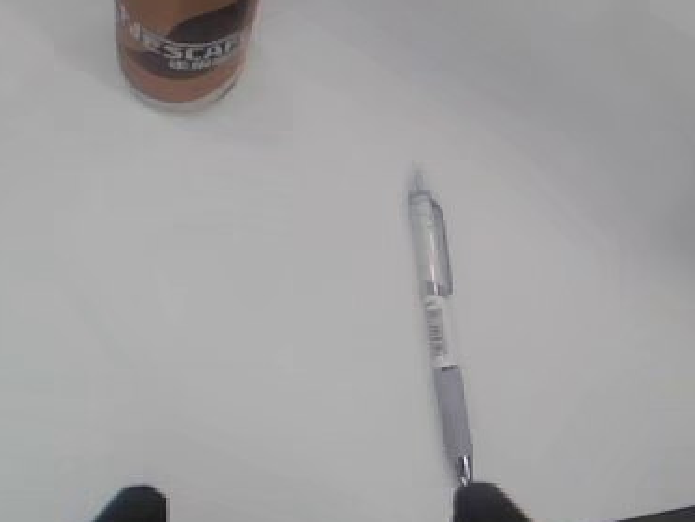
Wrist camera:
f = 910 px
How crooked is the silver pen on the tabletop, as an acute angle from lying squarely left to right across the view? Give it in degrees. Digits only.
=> 83
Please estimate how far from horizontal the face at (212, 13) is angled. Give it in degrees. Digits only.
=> 78
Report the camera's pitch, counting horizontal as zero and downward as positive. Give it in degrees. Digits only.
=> 70
